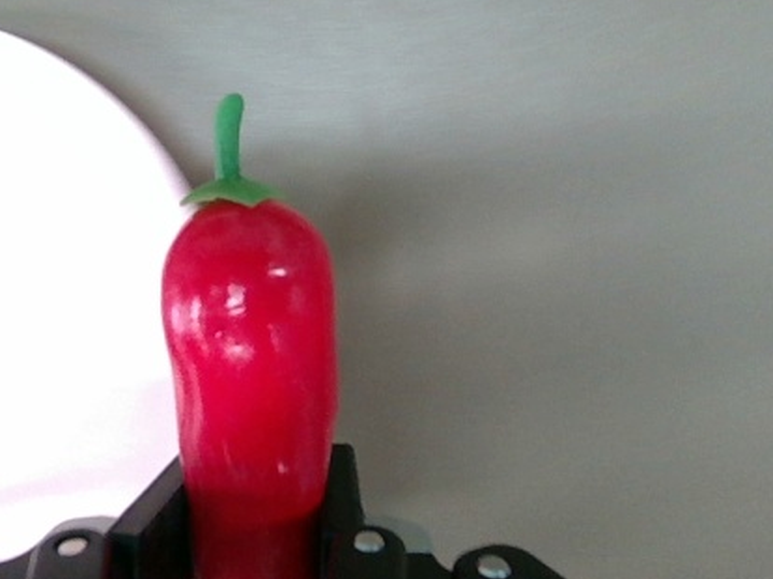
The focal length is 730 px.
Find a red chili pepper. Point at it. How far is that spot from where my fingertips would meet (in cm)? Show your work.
Where the fingertips would meet: at (259, 485), depth ≈ 16.4 cm
Red chili pepper: at (247, 279), depth ≈ 12.1 cm
Forward = object depth - fingertip depth = 12.1 - 16.4 = -4.3 cm
Right of the fingertips ≈ 0.1 cm
Down from the fingertips ≈ -5.1 cm
Distance = sqrt(forward^2 + right^2 + down^2) = sqrt((-4.3)^2 + 0.1^2 + (-5.1)^2) = 6.7 cm
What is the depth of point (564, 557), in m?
0.244
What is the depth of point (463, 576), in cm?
10.8
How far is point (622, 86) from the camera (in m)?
0.226
